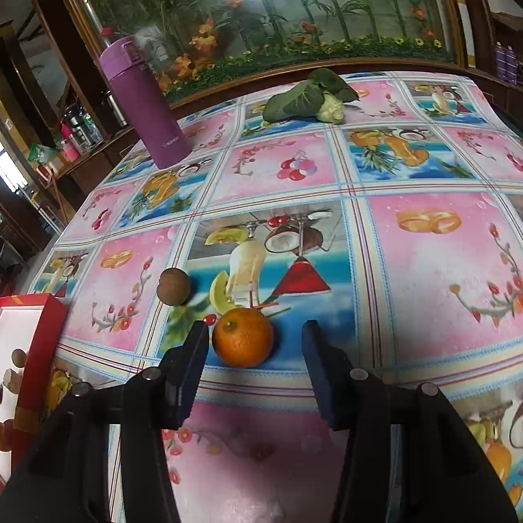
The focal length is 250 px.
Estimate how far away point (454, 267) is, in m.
0.118
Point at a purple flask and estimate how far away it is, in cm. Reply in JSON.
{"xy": [134, 99], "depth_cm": 26.2}
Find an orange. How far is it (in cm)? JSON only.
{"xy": [241, 334], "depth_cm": 11.3}
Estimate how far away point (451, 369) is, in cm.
8.7
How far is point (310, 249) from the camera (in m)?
0.163
